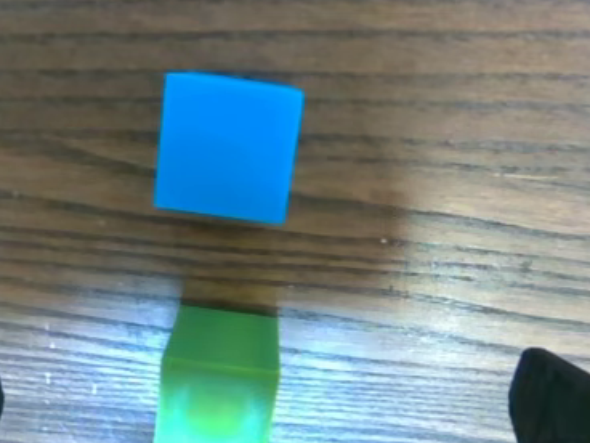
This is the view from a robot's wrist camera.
1. Does the green cube seen at [217, 387] fall inside a 4.2 cm radius around the gripper's fingertips? Reply YES or NO.
YES
2. To get to the blue cube seen at [230, 146], what vertical direction in the photo does the green cube seen at [217, 387] need to move in?
up
3. do the fingertips overshoot the blue cube seen at [230, 146] when the gripper goes 5 cm forward? Reply YES or NO.
YES
